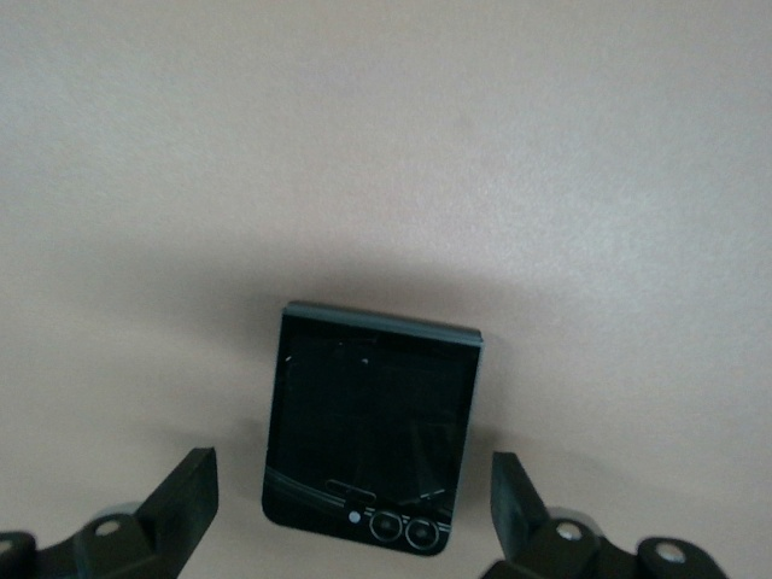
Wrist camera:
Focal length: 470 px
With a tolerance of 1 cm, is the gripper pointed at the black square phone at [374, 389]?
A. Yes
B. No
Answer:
B
